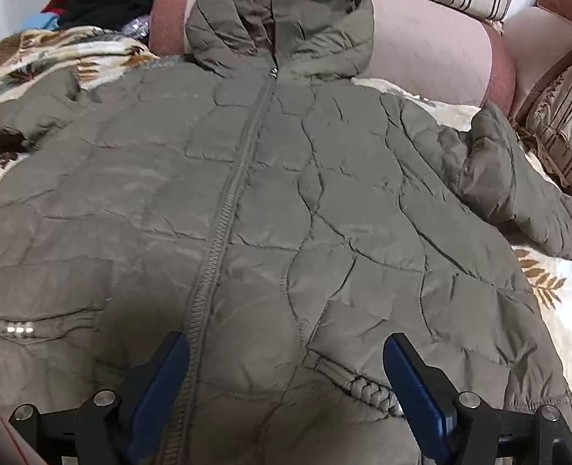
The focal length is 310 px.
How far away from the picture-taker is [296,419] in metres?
0.135

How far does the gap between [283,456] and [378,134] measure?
1.092 ft

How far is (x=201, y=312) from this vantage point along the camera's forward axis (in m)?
0.171

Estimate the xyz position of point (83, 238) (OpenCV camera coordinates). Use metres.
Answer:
(-0.144, 0.002, 0.186)

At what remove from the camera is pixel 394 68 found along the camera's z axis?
0.515 metres

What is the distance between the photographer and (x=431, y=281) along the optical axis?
205mm

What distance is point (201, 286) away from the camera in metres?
0.183

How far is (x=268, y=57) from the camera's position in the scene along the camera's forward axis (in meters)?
0.439

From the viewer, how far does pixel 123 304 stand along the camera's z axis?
161mm

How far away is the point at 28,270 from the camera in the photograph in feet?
0.528

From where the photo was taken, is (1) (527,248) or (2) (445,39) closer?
(1) (527,248)

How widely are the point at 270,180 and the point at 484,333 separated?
0.680ft

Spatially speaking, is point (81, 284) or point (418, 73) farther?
point (418, 73)

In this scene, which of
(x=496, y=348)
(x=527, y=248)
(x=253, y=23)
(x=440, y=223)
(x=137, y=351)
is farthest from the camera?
(x=253, y=23)

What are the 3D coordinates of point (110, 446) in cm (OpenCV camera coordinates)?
(-3.8, 4.5, 4.6)

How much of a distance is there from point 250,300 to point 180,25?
1.877 ft

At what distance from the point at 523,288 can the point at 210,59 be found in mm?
466

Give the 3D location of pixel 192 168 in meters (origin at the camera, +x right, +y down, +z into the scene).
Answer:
(-0.081, -0.056, 0.256)

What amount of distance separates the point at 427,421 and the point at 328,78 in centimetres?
43.7

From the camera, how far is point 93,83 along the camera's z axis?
0.382 m

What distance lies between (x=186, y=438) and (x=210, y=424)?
0.015 metres

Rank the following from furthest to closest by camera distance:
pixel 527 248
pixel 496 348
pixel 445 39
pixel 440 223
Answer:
pixel 445 39
pixel 527 248
pixel 440 223
pixel 496 348
